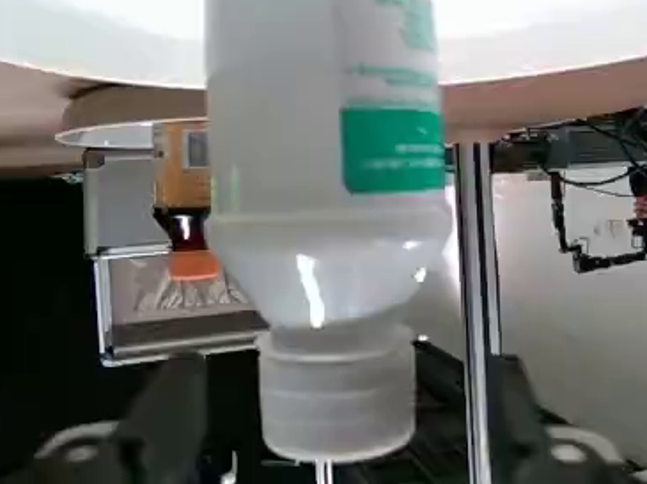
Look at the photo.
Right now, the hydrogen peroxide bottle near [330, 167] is 0.067 meters from the gripper tips.
